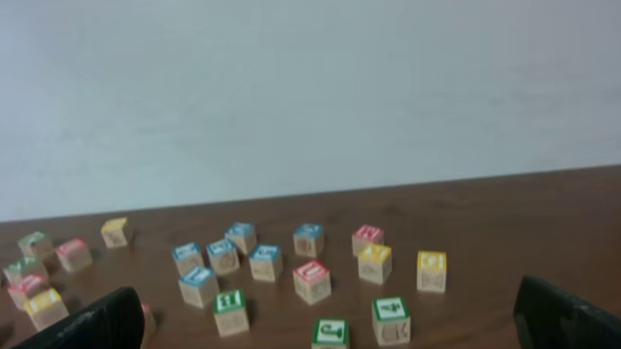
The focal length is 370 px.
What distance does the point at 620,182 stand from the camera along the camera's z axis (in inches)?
22.60

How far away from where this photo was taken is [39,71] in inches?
22.69

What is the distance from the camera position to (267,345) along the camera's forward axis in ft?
1.165

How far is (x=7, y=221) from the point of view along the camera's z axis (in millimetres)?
675

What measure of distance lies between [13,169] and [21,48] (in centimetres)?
20.9

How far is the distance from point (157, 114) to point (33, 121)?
20.3 centimetres

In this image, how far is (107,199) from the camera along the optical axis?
2.161ft

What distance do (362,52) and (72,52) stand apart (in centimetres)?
44.1

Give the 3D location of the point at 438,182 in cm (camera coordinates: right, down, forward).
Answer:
(22.6, 1.4, 64.1)

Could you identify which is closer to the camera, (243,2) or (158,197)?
(243,2)

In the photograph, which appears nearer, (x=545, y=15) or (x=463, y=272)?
(x=463, y=272)

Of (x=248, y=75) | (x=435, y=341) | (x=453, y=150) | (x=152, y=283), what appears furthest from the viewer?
(x=453, y=150)

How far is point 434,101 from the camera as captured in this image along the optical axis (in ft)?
1.941

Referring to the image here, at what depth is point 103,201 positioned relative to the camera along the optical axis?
0.660 m

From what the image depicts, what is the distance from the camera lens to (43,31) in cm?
55.6

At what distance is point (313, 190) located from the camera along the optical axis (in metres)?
0.651

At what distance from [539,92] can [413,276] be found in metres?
0.391

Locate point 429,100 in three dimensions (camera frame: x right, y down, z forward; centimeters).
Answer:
(19.3, -11.9, 59.2)

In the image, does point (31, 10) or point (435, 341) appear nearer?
point (435, 341)

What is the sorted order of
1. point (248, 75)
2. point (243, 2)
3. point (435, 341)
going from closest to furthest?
point (435, 341) < point (243, 2) < point (248, 75)

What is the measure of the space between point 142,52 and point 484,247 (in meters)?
0.561

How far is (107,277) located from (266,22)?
41.7cm

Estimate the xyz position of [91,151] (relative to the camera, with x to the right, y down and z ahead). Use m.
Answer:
(-0.367, -0.038, 0.625)
